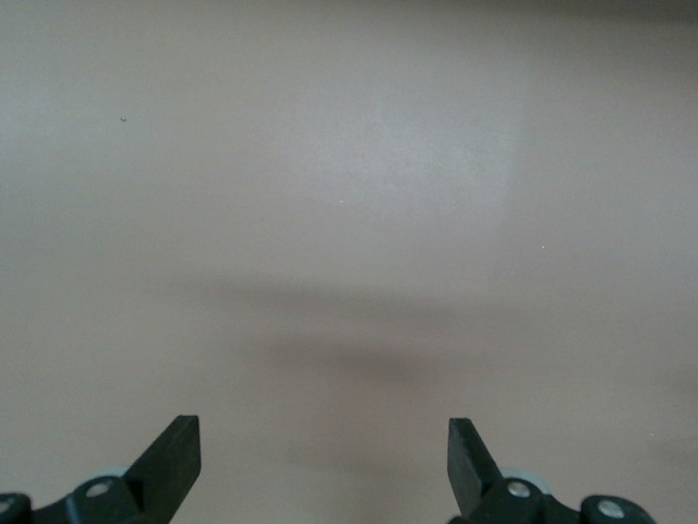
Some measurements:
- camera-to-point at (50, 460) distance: 63 cm
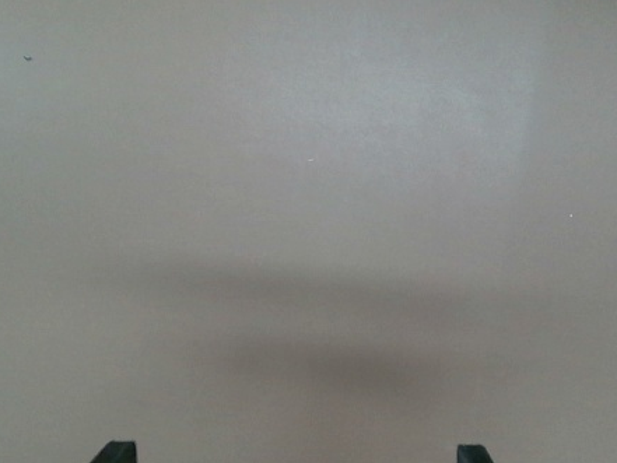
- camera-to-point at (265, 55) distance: 56 cm
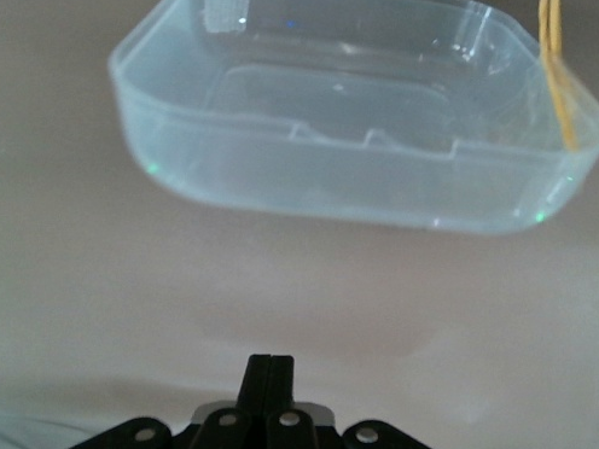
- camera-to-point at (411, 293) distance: 33 cm
